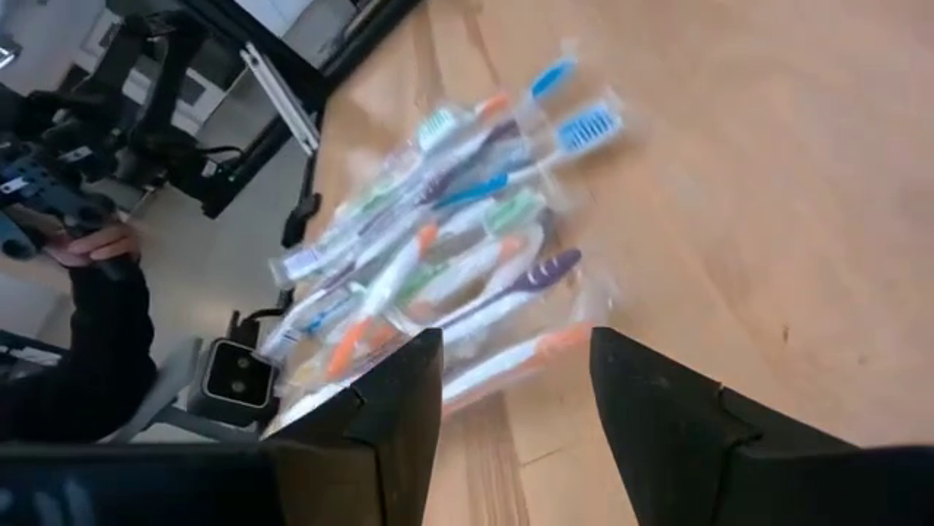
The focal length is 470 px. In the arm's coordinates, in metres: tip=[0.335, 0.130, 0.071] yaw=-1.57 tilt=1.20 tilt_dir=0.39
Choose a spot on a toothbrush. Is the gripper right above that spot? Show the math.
Toothbrush: pixel (517, 360)
Where the gripper would land: (659, 426)
Offset right in the picture: about -0.044 m
Offset up in the picture: about 0.033 m
Picture right, in the arm's axes = (cos(yaw), sin(yaw)) = (cos(-1.57), sin(-1.57)) = (0.001, -1.000)
Picture up, in the arm's axes = (-sin(yaw), cos(yaw)) = (1.000, 0.001)
Move = offset right * picture right + offset up * picture up = -0.044 * (0.001, -1.000) + 0.033 * (1.000, 0.001) = (0.033, 0.044) m
Target = tip + move = (0.335, 0.130) + (0.033, 0.044) = (0.368, 0.174) m
Distance to move = sqrt(0.033^2 + 0.044^2) = 0.055 m
Lined up (within 0.02 m)? 0.055 >= 0.02, so no
